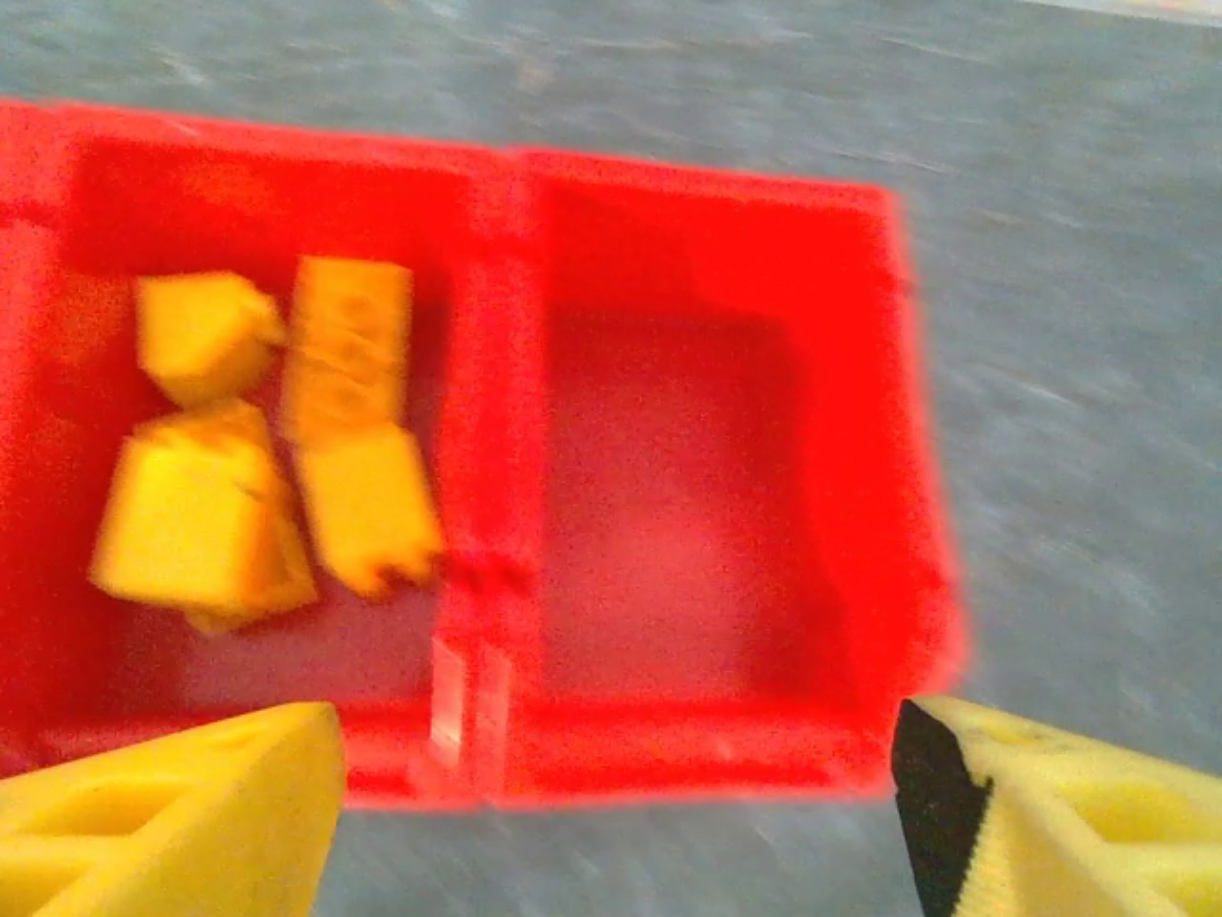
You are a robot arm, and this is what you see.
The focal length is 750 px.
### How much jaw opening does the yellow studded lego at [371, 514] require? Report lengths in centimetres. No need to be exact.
Probably around 3 cm.

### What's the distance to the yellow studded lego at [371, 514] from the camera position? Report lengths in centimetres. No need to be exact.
Estimated at 22 cm.

